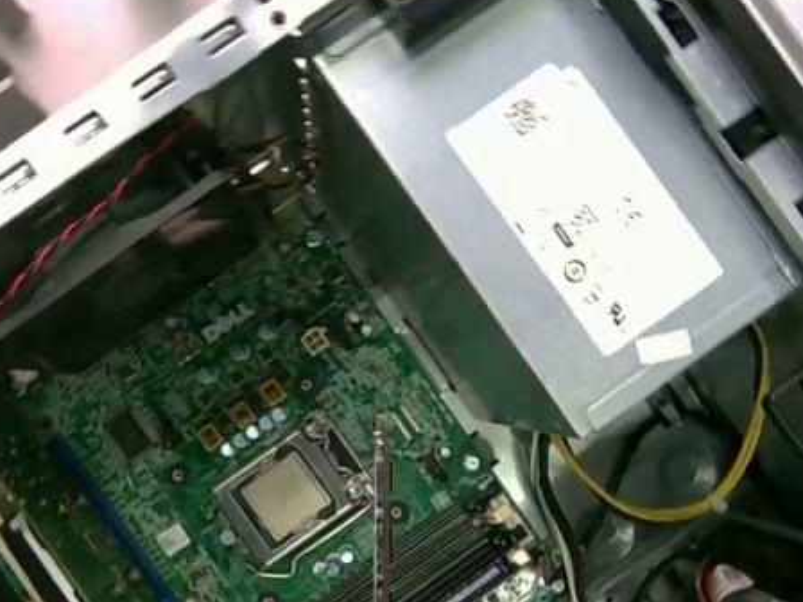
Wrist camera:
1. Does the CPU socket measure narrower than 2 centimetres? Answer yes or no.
No.
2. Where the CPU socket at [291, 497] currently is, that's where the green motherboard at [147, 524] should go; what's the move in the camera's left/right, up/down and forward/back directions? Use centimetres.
right: 6.9 / up: 1.4 / back: 0.5
